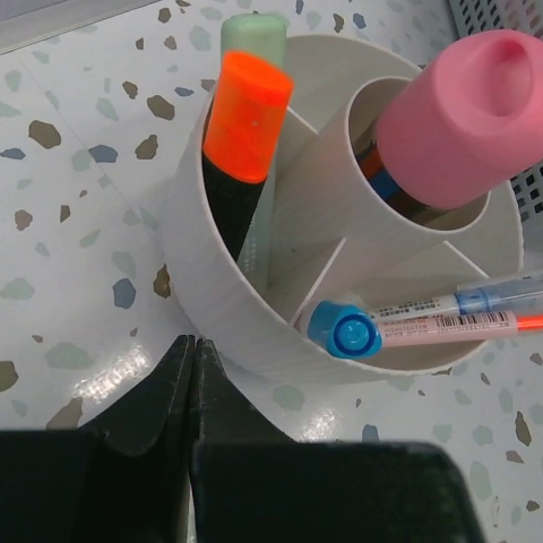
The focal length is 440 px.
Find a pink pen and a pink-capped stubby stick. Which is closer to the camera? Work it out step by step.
Pink pen: at (484, 326), depth ≈ 16.4 cm
Pink-capped stubby stick: at (479, 113), depth ≈ 11.9 cm
Depths: 11.9 < 16.4
Answer: pink-capped stubby stick
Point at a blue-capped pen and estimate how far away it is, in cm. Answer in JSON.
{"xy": [348, 332], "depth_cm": 13.9}
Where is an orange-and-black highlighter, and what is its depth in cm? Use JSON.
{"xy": [241, 113], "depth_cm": 13.0}
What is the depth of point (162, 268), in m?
0.24
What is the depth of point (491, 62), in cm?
11.7
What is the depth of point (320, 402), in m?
0.24
